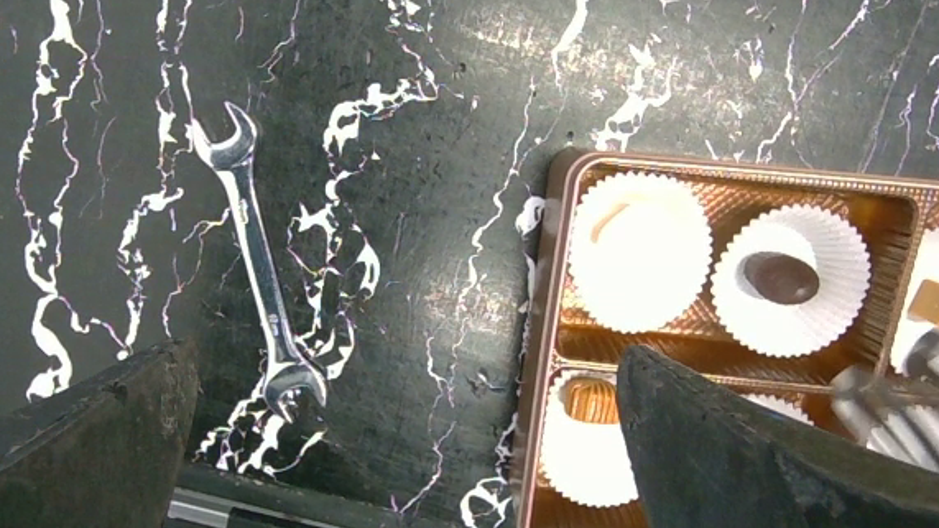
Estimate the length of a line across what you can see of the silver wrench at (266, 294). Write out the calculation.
Real size ≈ 14.6 cm
Edge pixels: (225, 140), (295, 400)
Apparent size = sqrt((295 - 225)^2 + (400 - 140)^2) = 269 px
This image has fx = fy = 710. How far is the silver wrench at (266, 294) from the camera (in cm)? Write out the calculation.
Distance = focal length * real size / apparent size = 710 * 14.6 / 269 = 38.5 cm
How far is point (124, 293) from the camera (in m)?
0.39
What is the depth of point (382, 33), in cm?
35.3
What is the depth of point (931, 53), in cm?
34.6
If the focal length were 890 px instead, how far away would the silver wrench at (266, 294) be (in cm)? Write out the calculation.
Distance = focal length * real size / apparent size = 890 * 14.6 / 269 = 48.3 cm
